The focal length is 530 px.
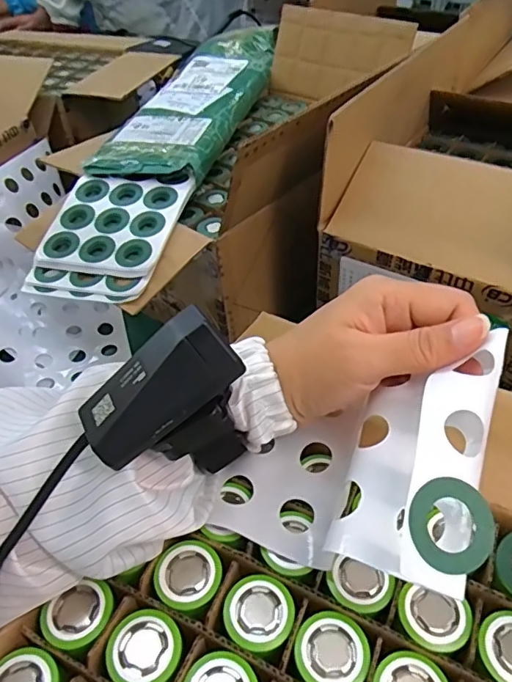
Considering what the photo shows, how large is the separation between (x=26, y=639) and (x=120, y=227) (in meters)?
0.33

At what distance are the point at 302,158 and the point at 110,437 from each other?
33.9cm

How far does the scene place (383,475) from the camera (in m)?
0.22

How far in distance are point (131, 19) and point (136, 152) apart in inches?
45.37

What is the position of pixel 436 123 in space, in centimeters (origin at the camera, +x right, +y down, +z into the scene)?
(20.8, -25.1, 60.7)

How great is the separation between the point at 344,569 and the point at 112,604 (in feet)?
0.37

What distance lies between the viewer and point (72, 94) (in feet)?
2.34

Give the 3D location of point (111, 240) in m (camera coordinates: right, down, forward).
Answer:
(-0.124, -0.087, 0.451)

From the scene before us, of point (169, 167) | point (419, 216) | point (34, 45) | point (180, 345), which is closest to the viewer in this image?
point (180, 345)

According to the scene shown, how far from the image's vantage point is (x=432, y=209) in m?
0.42

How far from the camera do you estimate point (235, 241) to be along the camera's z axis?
47.3cm

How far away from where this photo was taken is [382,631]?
23.5 centimetres

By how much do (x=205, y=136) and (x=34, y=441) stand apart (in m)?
0.39

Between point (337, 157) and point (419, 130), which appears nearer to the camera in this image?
point (337, 157)

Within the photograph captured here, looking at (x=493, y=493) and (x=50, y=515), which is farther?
(x=493, y=493)

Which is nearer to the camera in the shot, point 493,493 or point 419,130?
point 493,493

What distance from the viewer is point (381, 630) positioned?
235 mm

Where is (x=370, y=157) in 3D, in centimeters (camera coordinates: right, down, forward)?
(9.9, -15.9, 45.4)

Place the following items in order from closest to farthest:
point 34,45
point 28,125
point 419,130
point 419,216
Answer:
point 419,216 < point 419,130 < point 28,125 < point 34,45

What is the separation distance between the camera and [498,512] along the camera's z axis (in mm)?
265

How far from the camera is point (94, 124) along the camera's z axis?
0.77m

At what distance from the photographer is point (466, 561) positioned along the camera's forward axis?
181mm

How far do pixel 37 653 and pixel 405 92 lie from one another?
1.650 ft
